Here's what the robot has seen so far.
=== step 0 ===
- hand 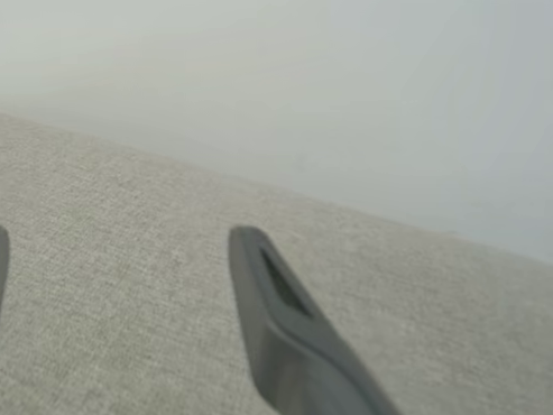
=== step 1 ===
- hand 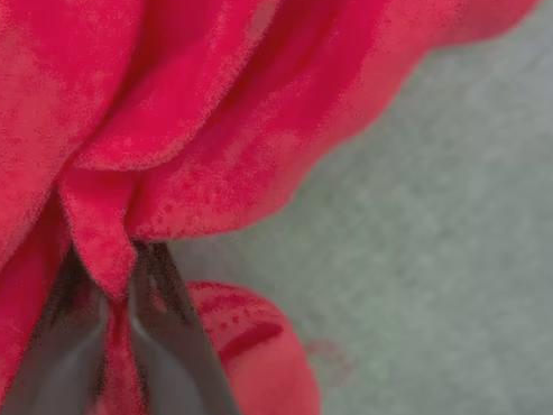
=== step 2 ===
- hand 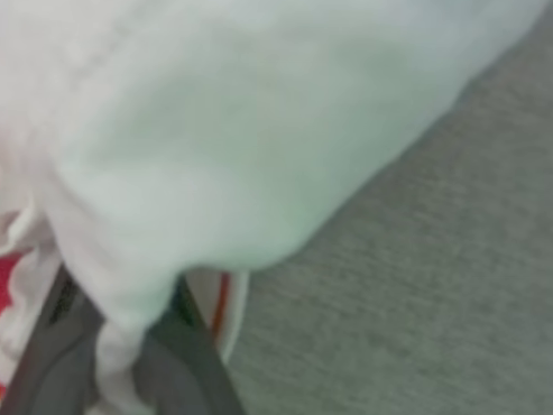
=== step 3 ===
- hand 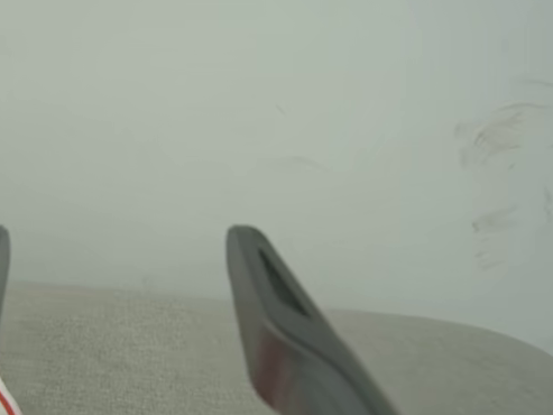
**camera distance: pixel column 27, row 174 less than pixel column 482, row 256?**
yes

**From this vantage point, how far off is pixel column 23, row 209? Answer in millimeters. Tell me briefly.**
About 561 mm from the camera.

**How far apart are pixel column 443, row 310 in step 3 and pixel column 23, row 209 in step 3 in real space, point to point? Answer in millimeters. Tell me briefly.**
About 487 mm.

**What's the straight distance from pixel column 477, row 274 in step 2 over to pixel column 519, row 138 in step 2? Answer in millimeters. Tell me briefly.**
About 29 mm apart.

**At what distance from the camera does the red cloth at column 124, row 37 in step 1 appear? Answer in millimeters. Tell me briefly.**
Somewhere near 94 mm.

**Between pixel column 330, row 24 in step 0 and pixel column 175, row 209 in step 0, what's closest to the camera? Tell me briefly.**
Looks like pixel column 175, row 209 in step 0.

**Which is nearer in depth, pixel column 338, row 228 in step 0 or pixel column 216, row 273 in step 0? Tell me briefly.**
Should be pixel column 216, row 273 in step 0.

